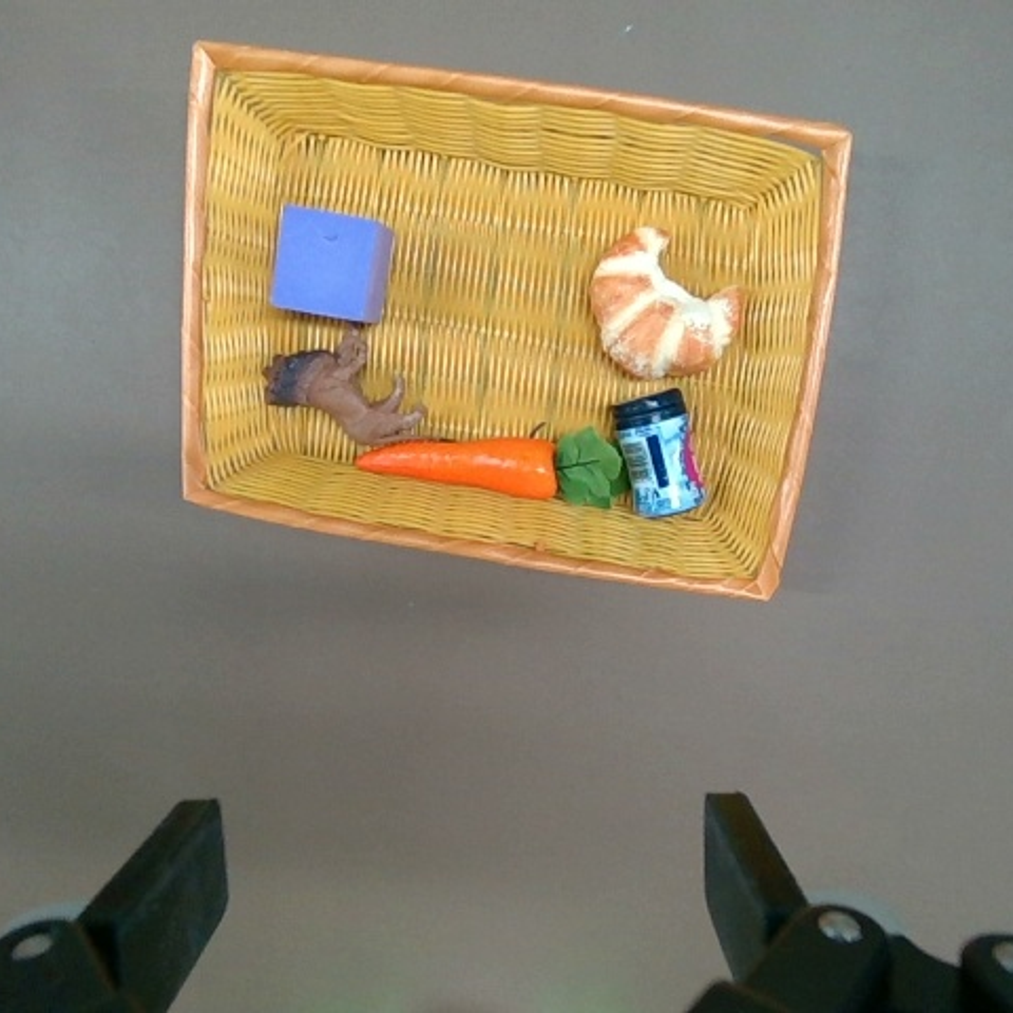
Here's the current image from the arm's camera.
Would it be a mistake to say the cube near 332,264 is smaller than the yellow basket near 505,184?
no

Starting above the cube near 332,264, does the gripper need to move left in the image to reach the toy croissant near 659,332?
no

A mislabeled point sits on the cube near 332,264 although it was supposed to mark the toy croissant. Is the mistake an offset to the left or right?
left

